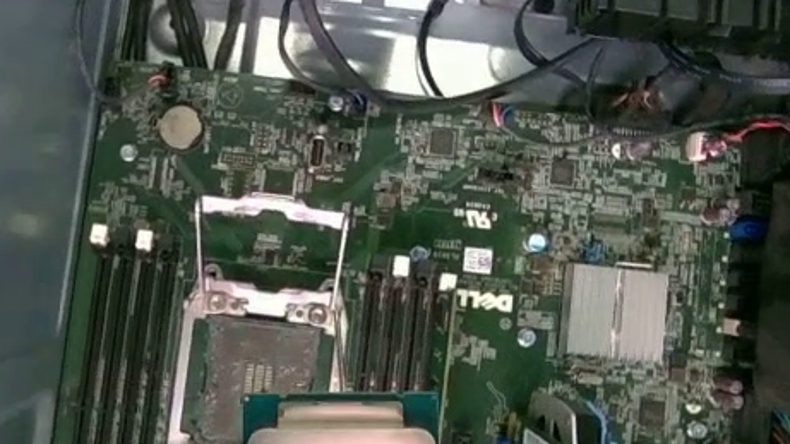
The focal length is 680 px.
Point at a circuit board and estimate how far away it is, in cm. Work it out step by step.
Position in the image: (484, 242)
Endpoints: (72, 303), (718, 326)
Span in pixels = √((718 − 72)² + (326 − 303)²) = 646 px
Real span ≈ 30.0 cm
Depth = focal length × real span ÷ span in pixels = 680 × 30.0 ÷ 646 = 31.6 cm
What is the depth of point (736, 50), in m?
0.27
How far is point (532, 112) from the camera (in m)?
0.32
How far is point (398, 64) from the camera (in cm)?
33.9
